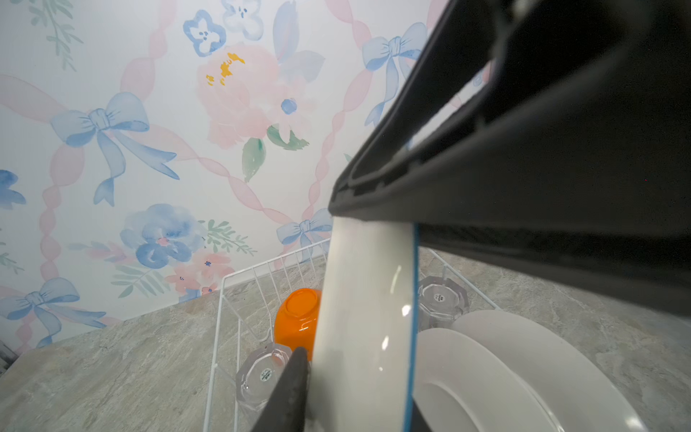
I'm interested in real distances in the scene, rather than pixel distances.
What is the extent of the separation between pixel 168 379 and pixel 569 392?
524mm

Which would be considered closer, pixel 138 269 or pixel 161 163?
pixel 161 163

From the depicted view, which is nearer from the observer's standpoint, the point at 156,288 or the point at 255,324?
the point at 255,324

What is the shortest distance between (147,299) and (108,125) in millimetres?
357

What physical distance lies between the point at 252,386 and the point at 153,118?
0.46 m

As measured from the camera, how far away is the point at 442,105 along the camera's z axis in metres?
0.07

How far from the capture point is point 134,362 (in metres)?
0.44

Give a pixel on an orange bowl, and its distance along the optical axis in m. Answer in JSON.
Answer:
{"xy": [298, 318], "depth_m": 0.365}

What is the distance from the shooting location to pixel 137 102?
1.387ft

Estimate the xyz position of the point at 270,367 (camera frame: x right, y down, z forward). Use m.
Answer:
(-0.078, 0.151, 0.269)

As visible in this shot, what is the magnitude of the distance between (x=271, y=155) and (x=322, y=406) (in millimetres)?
497

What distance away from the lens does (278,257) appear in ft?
1.97

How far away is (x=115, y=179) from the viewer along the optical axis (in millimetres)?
457

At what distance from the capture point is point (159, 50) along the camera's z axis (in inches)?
15.93

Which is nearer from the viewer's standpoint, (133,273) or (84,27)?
(84,27)

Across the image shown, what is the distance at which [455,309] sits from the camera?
29.0cm

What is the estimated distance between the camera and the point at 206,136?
470 mm

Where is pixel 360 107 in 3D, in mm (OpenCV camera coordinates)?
(44, -233, 525)
